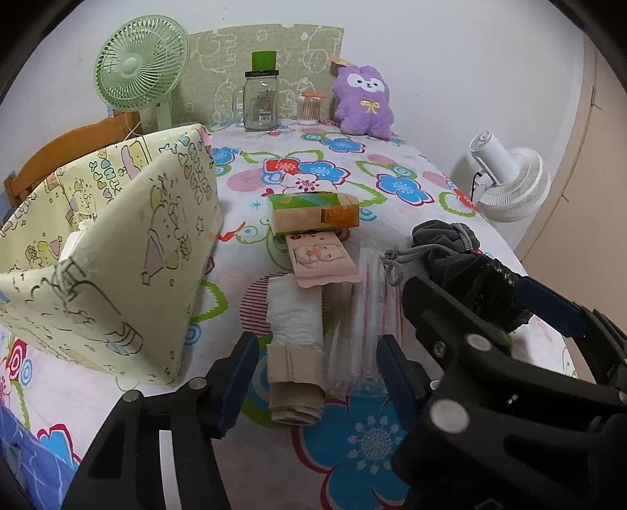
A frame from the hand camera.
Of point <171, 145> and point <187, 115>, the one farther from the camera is point <187, 115>.
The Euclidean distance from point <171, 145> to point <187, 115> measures 59.3 centimeters.
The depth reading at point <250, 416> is 10.9 centimeters.
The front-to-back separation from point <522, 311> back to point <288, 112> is 40.3 centimeters.
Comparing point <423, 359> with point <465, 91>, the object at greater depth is point <465, 91>.
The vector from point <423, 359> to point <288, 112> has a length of 64.4 centimeters.
